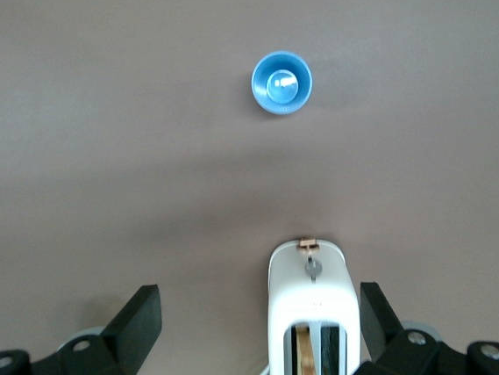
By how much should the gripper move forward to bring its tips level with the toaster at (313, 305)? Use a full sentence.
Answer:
Projected onto the approach axis, the distance from the fingertips to the toaster at (313, 305) comes to 0.293 m.
